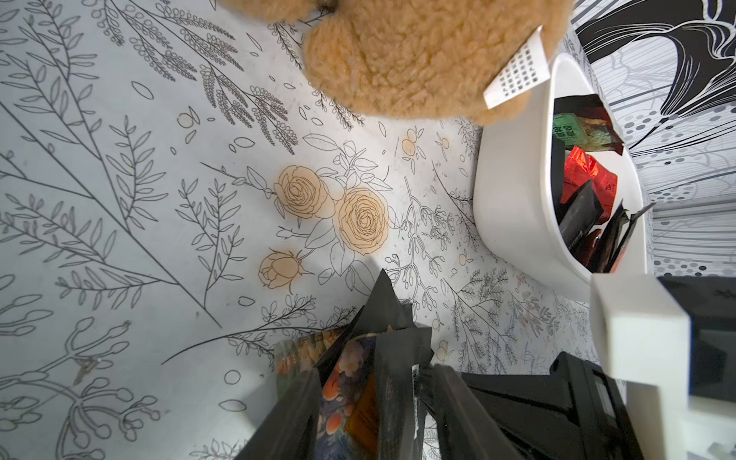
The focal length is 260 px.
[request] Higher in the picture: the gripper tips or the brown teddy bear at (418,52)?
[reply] The brown teddy bear at (418,52).
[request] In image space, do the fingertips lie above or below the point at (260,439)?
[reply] Above.
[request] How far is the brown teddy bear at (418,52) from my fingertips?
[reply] 12.4 centimeters.
